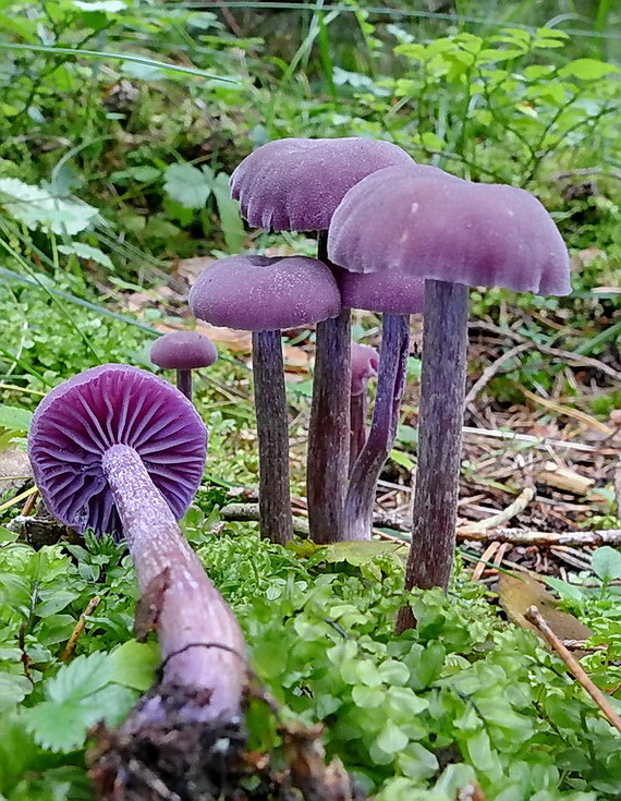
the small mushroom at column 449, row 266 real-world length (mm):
69
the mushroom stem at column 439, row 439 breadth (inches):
0.3
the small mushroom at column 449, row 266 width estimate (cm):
3.7
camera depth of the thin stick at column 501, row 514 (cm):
27.0
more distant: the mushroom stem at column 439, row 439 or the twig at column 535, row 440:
twig
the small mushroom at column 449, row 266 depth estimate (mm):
166
